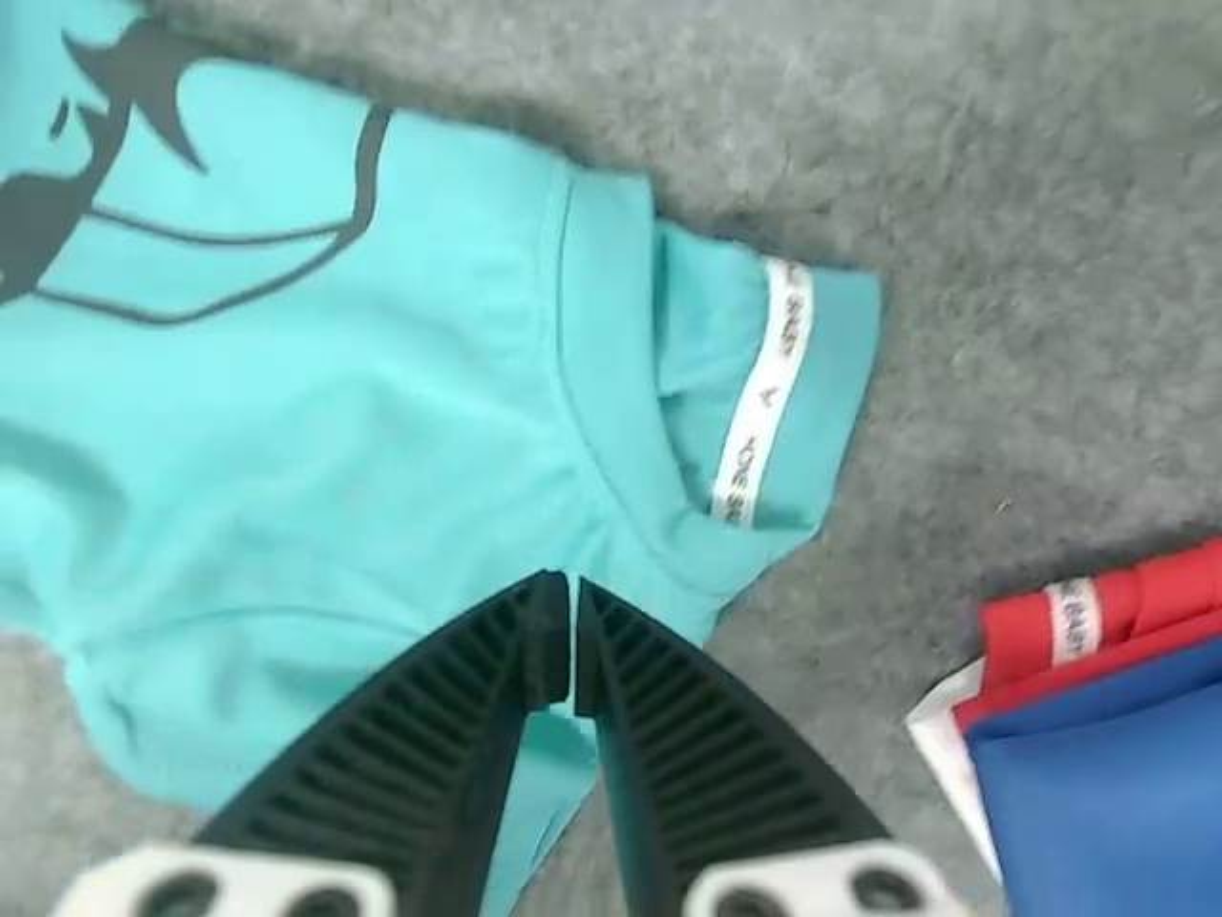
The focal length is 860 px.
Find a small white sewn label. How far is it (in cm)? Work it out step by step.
Pixel: (791, 285)
Edges: (735, 522), (796, 263)
Size in the image = √((796 - 735)² + (522 - 263)²) = 266 px
True size ≈ 5.9 cm
Distance from the camera = focal length · true size / size in the image = 860 · 5.9 / 266 = 19.1 cm
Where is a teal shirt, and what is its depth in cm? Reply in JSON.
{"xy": [354, 363], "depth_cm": 19.0}
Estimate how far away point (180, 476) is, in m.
0.197
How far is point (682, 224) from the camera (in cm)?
19.4
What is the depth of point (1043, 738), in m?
0.189
